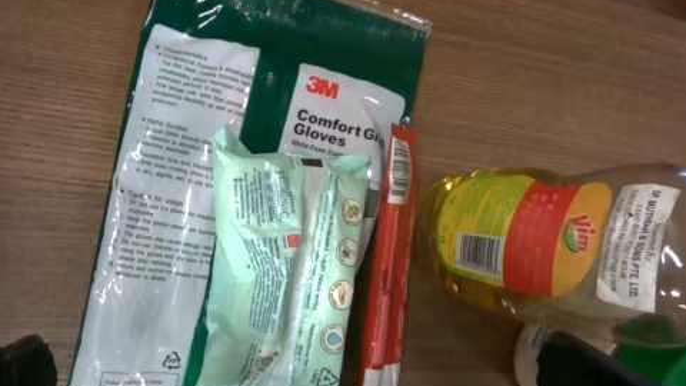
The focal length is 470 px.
How far is the slim red packet from the end effector fingertips (inches)? Format: JSON
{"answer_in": 5.7}

How far is the pale green wipes pack near x=290, y=198 from the end effector fingertips (inches)? Format: JSON
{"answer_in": 4.1}

